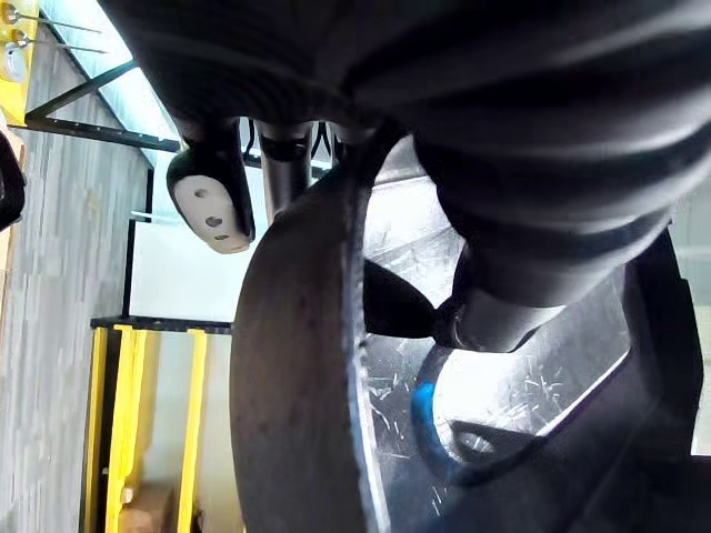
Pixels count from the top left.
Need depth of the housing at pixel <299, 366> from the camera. 7.4 cm or so.
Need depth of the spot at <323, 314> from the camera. 7.2 cm or so.
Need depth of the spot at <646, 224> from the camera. 6.5 cm or so.
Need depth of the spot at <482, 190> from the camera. 6.4 cm or so.
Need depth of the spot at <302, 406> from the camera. 7.2 cm or so.
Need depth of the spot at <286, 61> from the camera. 6.4 cm or so.
